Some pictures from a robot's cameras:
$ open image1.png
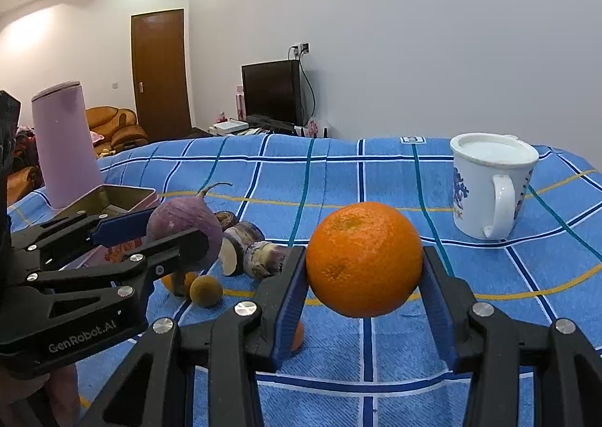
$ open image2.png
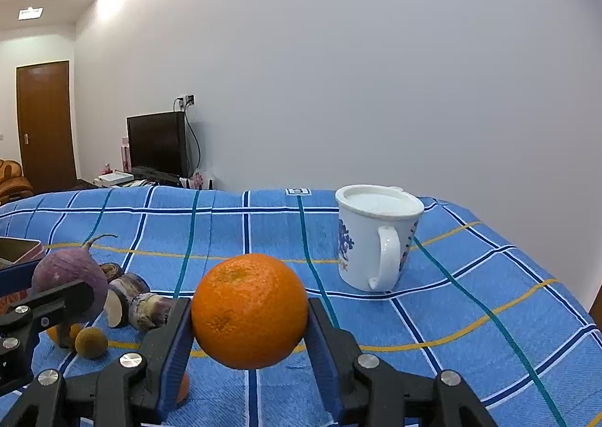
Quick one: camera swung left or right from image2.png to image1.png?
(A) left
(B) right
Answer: (A)
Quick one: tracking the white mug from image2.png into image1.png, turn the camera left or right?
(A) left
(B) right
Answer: (B)
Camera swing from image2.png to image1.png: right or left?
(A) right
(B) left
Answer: (B)
